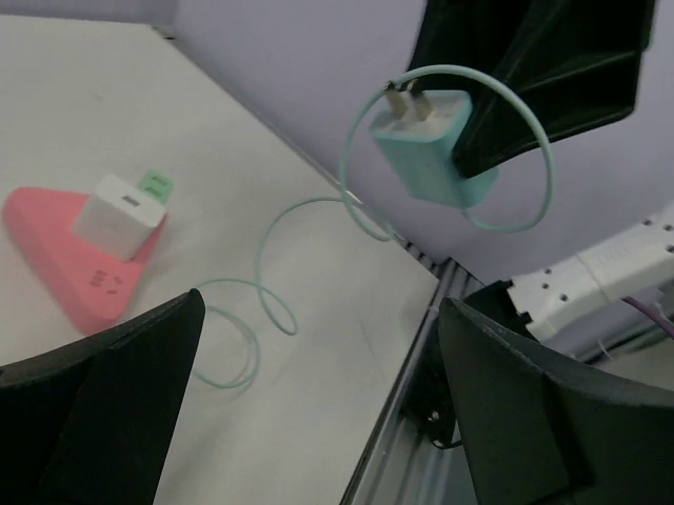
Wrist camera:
**Tell me the depth offset from pixel (x=51, y=121) to pixel (x=392, y=262).
A: 431 millimetres B: 207 millimetres C: 897 millimetres**
B

**Please tell me the depth of pixel (x=216, y=459) as seen from the camera.
A: 161 millimetres B: 681 millimetres C: 1403 millimetres D: 331 millimetres**
D

**closest to cam between pixel (x=659, y=348) and pixel (x=319, y=320)?
A: pixel (x=319, y=320) B: pixel (x=659, y=348)**
A

**Find the distance between pixel (x=473, y=436) and the camera.
A: 264 millimetres B: 408 millimetres C: 111 millimetres D: 171 millimetres**
C

**For the log: distance between pixel (x=216, y=459) and pixel (x=659, y=348)?
A: 866 millimetres B: 436 millimetres**
A

**What's the distance to pixel (x=47, y=427) from the camera position?
A: 29 millimetres B: 70 millimetres C: 45 millimetres D: 110 millimetres**
B

